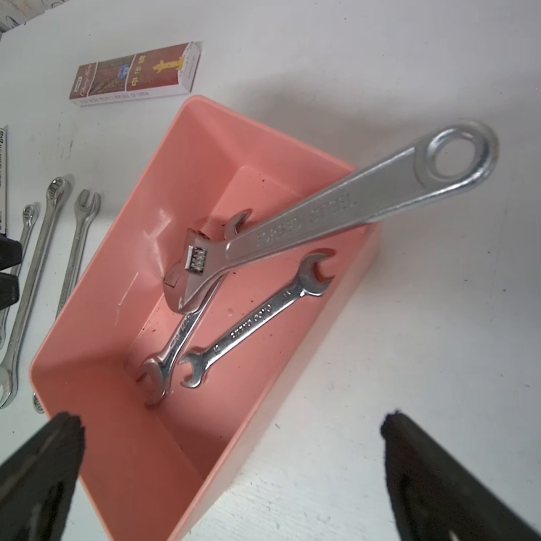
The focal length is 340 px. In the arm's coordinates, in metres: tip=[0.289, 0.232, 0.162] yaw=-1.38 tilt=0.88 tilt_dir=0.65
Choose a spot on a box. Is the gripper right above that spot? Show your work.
Box: pixel (148, 74)
Spot straight below the gripper: (333, 386)
Offset right in the image ≈ -0.172 m
Offset up in the image ≈ 0.300 m
Image right, in the arm's axes = (cos(yaw), sin(yaw)) = (cos(-1.38), sin(-1.38)) = (0.190, -0.982)
Image up, in the arm's axes = (-sin(yaw), cos(yaw)) = (0.982, 0.190)
Move = offset right × image right + offset up × image up = -0.172 × (0.190, -0.982) + 0.300 × (0.982, 0.190) = (0.262, 0.226) m
Target = tip + move = (0.289, 0.232) + (0.262, 0.226) = (0.551, 0.458) m
Distance to move = √(0.262² + 0.226²) = 0.346 m
Lined up (within 0.02 m)? 0.346 ≥ 0.02, so no
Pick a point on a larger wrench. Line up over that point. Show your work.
Larger wrench: pixel (58, 190)
Spot straight below the gripper: (333, 386)
Offset right in the image ≈ -0.314 m
Offset up in the image ≈ 0.199 m
Image right, in the arm's axes = (cos(yaw), sin(yaw)) = (cos(-1.38), sin(-1.38)) = (0.190, -0.982)
Image up, in the arm's axes = (-sin(yaw), cos(yaw)) = (0.982, 0.190)
Move = offset right × image right + offset up × image up = -0.314 × (0.190, -0.982) + 0.199 × (0.982, 0.190) = (0.136, 0.346) m
Target = tip + move = (0.289, 0.232) + (0.136, 0.346) = (0.425, 0.578) m
Distance to move = √(0.136² + 0.346²) = 0.372 m
Lined up to begin with (within 0.02 m)? 0.372 ≥ 0.02, so no
